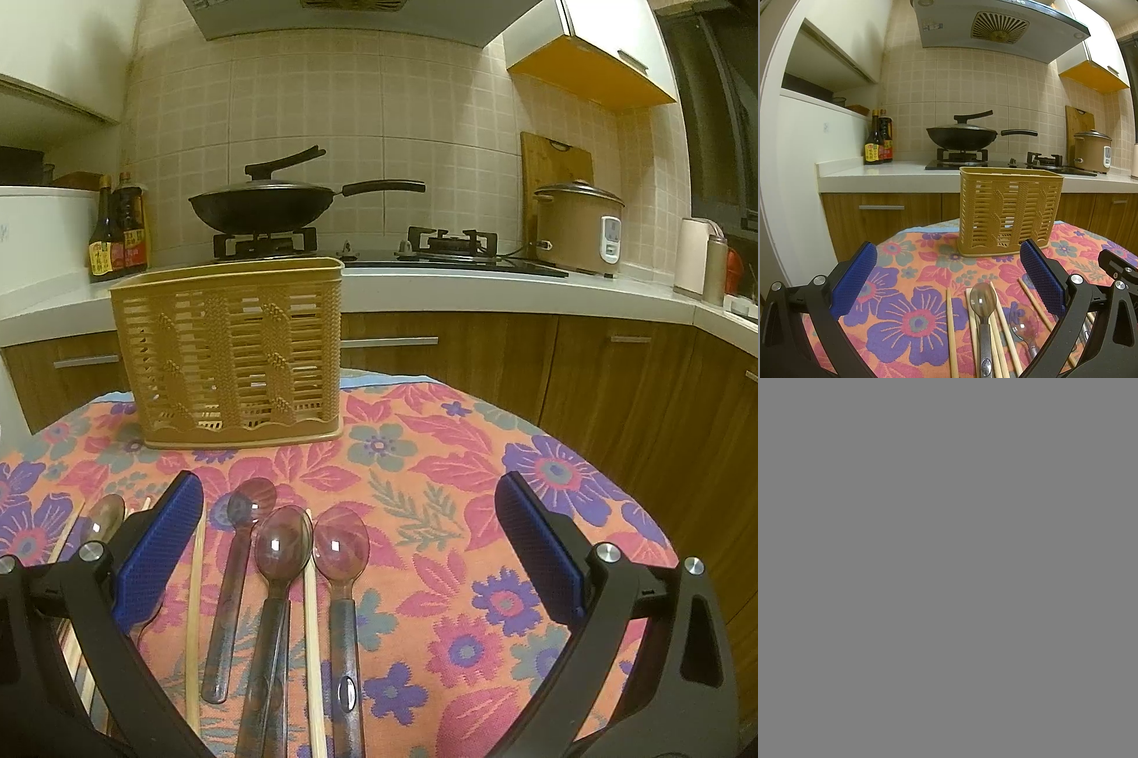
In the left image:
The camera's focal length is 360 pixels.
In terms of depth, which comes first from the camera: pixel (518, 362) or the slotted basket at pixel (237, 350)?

the slotted basket at pixel (237, 350)

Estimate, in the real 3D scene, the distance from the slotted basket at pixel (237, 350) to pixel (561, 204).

roughly 35.5 inches

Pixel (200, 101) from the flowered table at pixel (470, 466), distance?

roughly 45.5 inches

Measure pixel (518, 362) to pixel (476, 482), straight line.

roughly 14.4 inches

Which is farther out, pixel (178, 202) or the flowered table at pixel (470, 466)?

pixel (178, 202)

